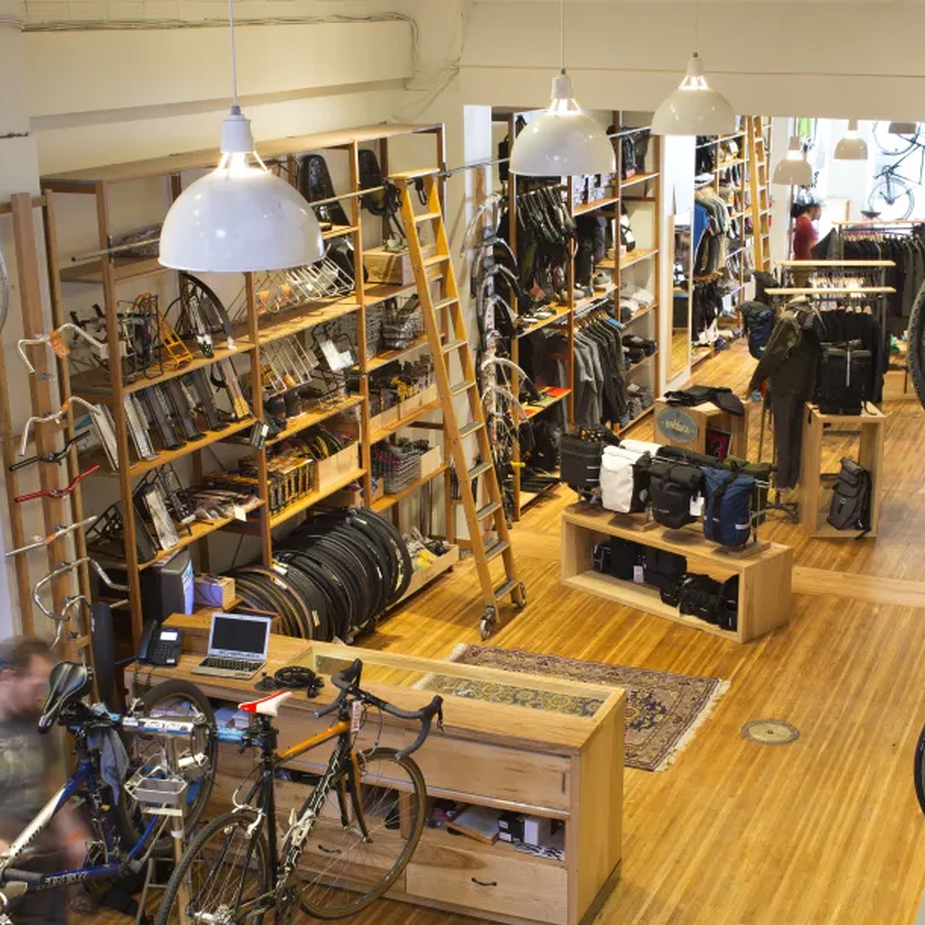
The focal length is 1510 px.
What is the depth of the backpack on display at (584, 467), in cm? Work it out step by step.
Opposite edges: (581, 433), (581, 494)
Physical size across the view ≈ 37.9 cm
Size in pixels = 494 - 433 = 61 px
Depth = focal length * physical size / size in pixels = 1510 * 37.9 / 61 = 938.2 cm
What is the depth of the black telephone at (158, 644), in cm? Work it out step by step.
Opposite edges: (159, 622), (147, 665)
Physical size across the view ≈ 18.7 cm
Size in pixels = sqrt((159 - 147)^2 + (665 - 622)^2) = 45 px
Depth = focal length * physical size / size in pixels = 1510 * 18.7 / 45 = 627.5 cm
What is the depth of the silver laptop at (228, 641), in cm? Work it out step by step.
Opposite edges: (195, 667), (264, 667)
Physical size across the view ≈ 28.0 cm
Size in pixels = 264 - 195 = 69 px
Depth = focal length * physical size / size in pixels = 1510 * 28.0 / 69 = 612.8 cm
